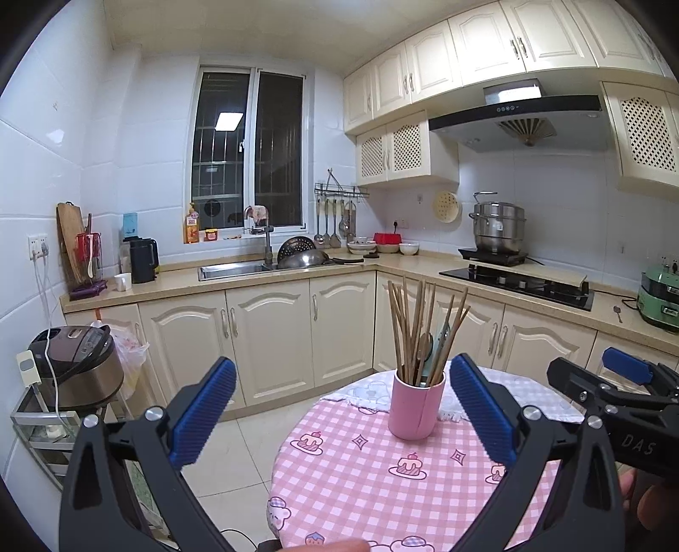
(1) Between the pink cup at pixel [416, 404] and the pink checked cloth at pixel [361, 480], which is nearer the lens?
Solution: pink checked cloth
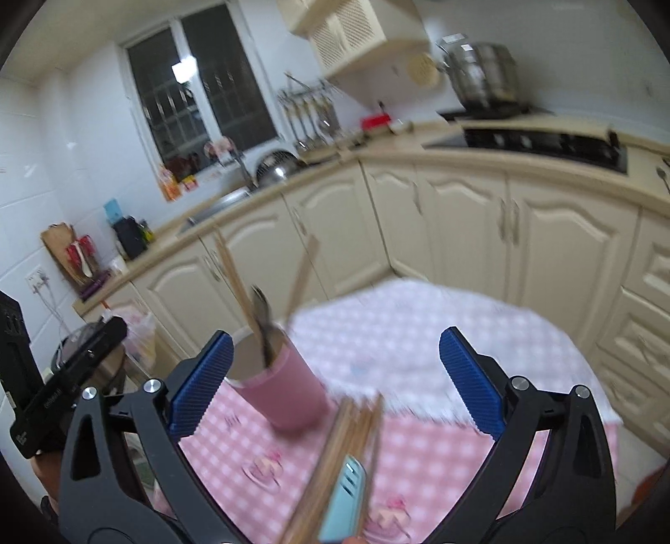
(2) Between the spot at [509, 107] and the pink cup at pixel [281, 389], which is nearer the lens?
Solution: pink cup at pixel [281, 389]
